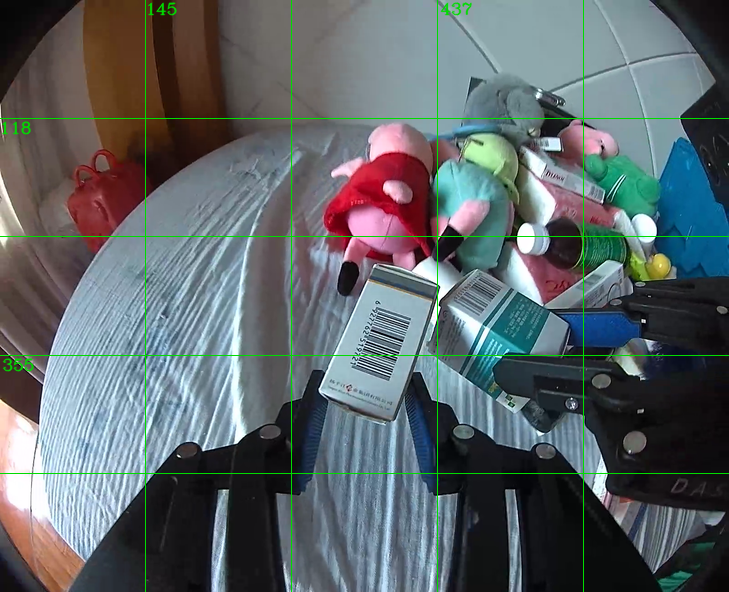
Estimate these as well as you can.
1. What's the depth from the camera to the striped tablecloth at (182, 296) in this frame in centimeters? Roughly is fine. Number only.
25
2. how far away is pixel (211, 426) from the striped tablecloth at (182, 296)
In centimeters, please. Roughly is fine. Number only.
14
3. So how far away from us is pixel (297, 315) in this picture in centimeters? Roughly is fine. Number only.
24
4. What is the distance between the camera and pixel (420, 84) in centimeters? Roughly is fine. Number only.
53
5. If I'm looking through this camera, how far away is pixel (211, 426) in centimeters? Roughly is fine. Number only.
18
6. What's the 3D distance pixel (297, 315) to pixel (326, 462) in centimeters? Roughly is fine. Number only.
13
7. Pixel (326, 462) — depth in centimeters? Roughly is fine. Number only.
17
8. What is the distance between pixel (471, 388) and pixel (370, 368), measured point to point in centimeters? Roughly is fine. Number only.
14
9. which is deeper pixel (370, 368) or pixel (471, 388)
pixel (471, 388)
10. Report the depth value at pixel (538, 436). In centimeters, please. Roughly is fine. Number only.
18
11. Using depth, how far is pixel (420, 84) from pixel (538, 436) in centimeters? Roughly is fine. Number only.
76
